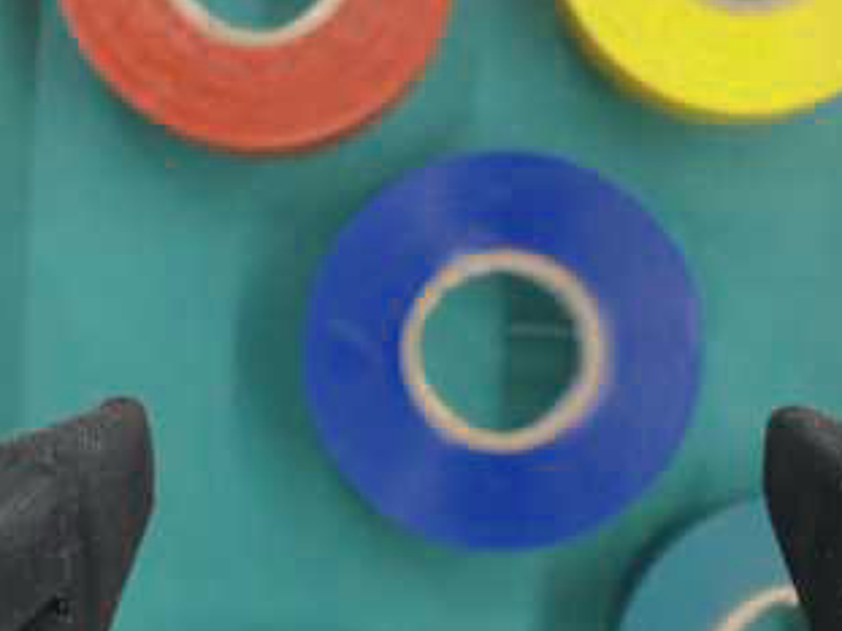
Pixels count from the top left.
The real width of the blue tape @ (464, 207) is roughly 0.075 m.
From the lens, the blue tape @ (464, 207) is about 0.329 m away.
